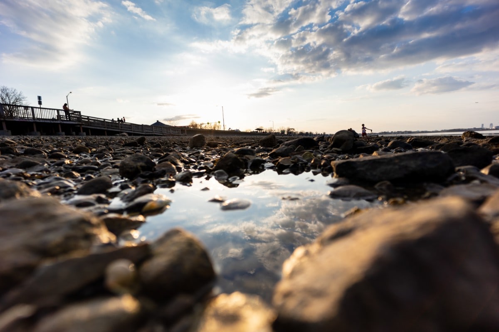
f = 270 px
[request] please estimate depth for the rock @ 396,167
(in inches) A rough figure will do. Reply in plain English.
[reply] In this image, the depth of the rock @ 396,167 is roughly 27 inches.
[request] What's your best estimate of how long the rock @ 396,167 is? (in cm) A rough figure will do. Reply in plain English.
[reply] End to end, the rock @ 396,167 spans about 30 centimetres.
